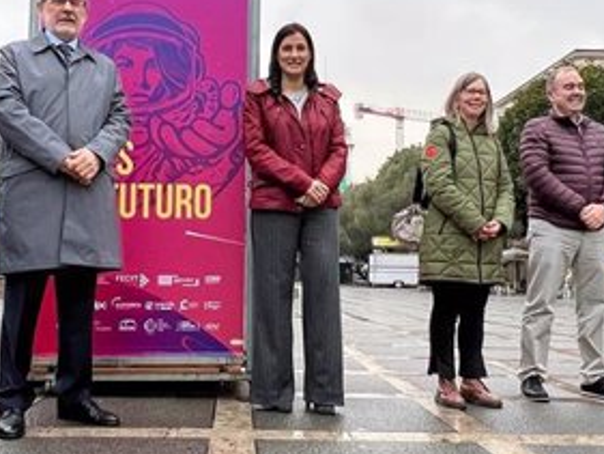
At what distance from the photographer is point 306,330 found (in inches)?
179

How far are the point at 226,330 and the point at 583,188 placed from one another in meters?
2.32

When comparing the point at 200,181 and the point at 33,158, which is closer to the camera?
the point at 33,158

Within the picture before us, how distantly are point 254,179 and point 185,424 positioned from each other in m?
1.33

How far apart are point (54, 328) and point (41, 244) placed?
997 millimetres

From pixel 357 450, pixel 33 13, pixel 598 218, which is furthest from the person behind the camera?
pixel 598 218

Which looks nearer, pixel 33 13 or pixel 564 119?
pixel 33 13

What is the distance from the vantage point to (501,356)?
28.3 ft

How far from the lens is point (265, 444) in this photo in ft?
12.0

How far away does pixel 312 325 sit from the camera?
4.58 meters

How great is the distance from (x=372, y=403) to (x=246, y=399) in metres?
0.67

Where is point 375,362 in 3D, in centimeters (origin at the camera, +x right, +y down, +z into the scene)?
(58, 108, 756)

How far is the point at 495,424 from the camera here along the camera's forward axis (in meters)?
4.32

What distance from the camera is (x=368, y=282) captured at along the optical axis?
66.9 meters

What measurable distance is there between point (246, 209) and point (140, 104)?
82cm

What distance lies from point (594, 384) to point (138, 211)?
2.81 metres

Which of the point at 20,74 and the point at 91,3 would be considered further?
the point at 91,3

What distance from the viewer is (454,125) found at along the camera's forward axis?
17.4 ft

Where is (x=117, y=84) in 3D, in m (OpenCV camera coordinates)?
(-0.87, -0.67, 4.18)

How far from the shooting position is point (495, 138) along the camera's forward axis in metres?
5.42

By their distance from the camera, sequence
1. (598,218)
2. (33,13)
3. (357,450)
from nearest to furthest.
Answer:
(357,450) < (33,13) < (598,218)

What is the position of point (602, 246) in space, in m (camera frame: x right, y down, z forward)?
(1.80, 0.10, 5.67)

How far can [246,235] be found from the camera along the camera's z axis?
16.4 feet
